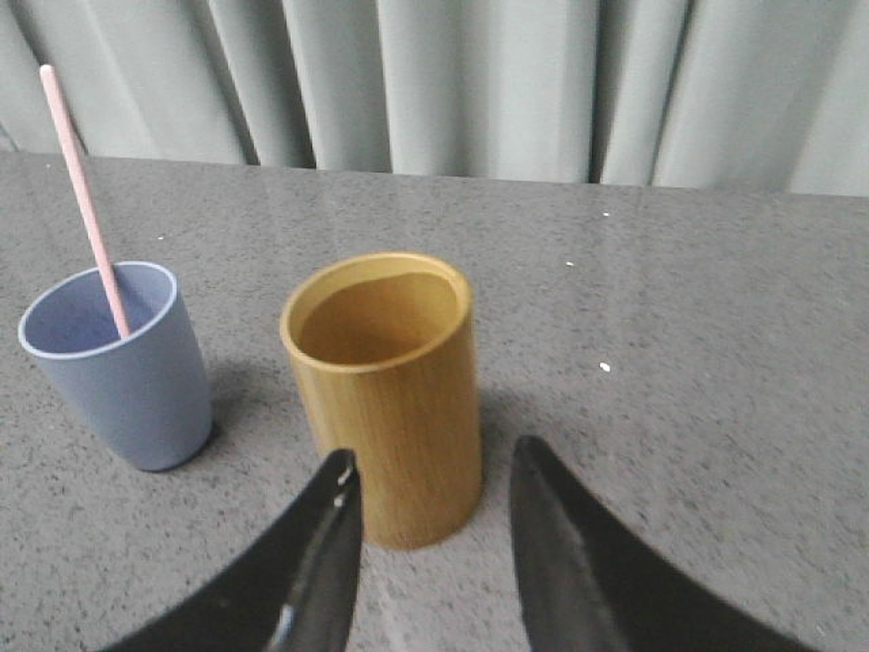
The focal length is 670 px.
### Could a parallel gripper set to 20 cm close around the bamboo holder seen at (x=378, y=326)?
Yes

